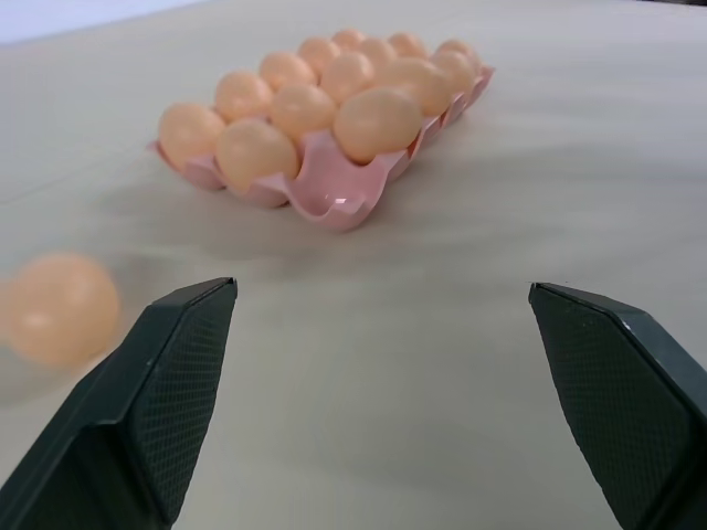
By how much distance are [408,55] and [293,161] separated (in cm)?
13.4

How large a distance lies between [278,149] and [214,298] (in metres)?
0.14

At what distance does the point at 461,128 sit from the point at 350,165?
0.12 m

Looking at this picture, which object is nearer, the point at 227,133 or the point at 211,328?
the point at 211,328

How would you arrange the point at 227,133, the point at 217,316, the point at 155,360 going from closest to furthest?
the point at 155,360
the point at 217,316
the point at 227,133

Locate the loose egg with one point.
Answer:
[59, 308]

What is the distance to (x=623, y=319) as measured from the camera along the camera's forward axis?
0.236 ft

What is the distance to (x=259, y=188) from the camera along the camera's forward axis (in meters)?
0.21

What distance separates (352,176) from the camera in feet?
0.69

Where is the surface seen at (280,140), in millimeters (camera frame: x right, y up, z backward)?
(-36, 61, -211)

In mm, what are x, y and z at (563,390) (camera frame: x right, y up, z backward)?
(44, -26, -91)

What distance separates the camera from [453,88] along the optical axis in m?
0.26

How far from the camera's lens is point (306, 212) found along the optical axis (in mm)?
201

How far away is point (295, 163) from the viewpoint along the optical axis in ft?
0.70

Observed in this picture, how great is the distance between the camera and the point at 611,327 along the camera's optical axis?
7.2 centimetres

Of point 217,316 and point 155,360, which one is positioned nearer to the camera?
point 155,360

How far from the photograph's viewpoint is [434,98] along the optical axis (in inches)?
9.57

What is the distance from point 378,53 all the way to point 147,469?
0.27 metres
